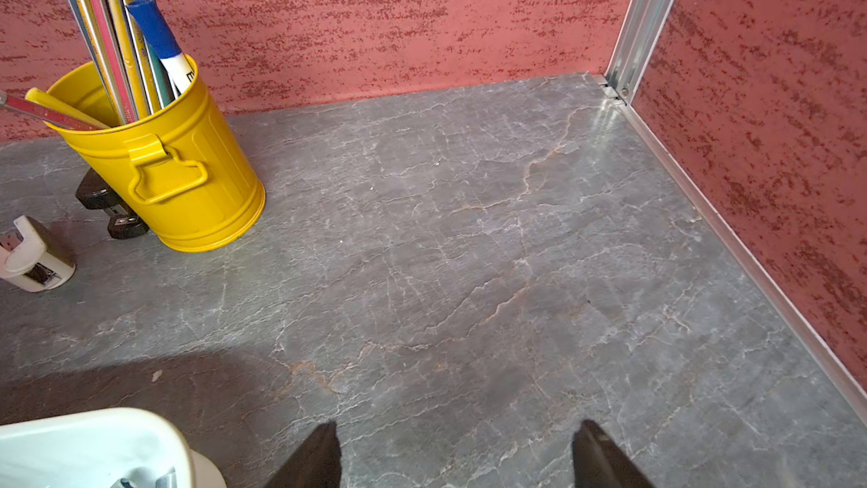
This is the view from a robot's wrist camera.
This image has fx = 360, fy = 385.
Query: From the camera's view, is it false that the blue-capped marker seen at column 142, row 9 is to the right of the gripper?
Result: Yes
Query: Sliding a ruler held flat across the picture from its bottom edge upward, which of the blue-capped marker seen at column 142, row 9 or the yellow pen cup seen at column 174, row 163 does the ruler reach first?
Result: The yellow pen cup
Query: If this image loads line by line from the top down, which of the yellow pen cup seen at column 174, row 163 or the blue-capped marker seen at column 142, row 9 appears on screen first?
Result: The blue-capped marker
